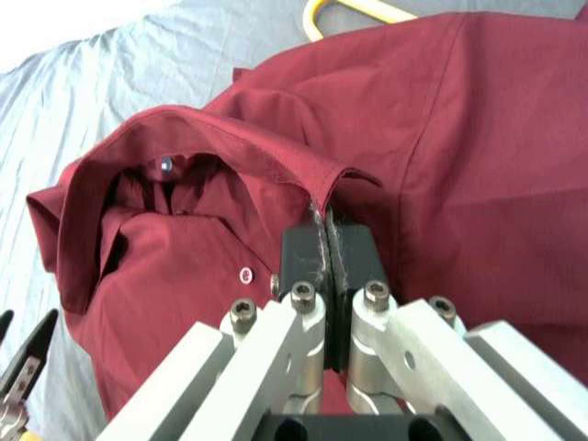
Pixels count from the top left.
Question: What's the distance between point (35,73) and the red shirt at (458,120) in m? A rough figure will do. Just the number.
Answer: 0.79

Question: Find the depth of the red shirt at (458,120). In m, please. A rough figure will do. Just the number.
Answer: 0.20

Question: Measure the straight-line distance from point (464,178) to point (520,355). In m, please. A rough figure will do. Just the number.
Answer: 0.15

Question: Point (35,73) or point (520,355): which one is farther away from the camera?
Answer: point (35,73)

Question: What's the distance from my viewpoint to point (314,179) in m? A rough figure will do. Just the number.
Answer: 0.13

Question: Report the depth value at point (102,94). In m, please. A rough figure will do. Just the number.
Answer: 0.48

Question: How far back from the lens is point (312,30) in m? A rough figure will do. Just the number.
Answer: 0.32

